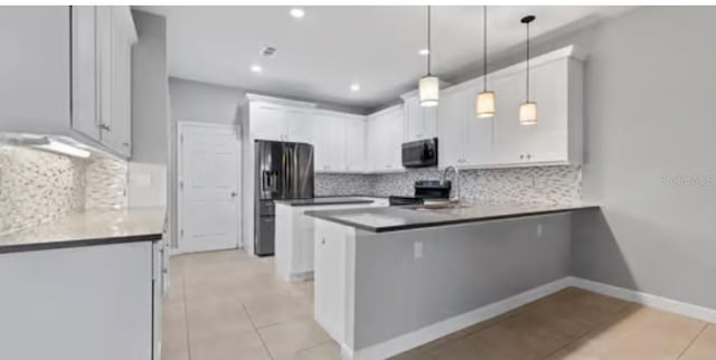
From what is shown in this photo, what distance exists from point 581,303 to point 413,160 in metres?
2.61

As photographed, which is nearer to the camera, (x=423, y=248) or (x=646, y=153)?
(x=423, y=248)

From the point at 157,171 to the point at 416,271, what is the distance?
2540 millimetres

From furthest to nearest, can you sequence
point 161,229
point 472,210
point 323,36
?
point 323,36 → point 472,210 → point 161,229

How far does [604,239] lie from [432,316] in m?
2.16

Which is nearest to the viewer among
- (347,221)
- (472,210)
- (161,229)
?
(161,229)

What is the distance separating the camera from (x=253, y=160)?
4.77m

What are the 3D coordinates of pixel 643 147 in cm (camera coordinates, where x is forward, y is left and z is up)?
(288, -260, 30)

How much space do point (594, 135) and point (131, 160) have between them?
4469 millimetres

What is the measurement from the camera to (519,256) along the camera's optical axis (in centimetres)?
290

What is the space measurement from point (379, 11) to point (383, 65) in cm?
134

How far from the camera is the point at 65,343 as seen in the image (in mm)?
1330

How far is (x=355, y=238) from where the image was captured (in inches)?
77.5

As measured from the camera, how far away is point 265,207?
15.5ft

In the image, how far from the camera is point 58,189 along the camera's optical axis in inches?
81.0

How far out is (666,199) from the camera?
277 centimetres

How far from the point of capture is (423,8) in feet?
9.32

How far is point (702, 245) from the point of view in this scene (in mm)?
2602

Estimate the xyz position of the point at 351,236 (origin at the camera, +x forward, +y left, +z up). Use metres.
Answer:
(2.00, 0.04, -0.36)

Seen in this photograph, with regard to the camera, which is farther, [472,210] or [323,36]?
[323,36]

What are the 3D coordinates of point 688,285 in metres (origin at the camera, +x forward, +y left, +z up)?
(2.67, -2.79, -0.89)

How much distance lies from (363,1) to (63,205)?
2700 mm

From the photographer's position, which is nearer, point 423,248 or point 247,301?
point 423,248
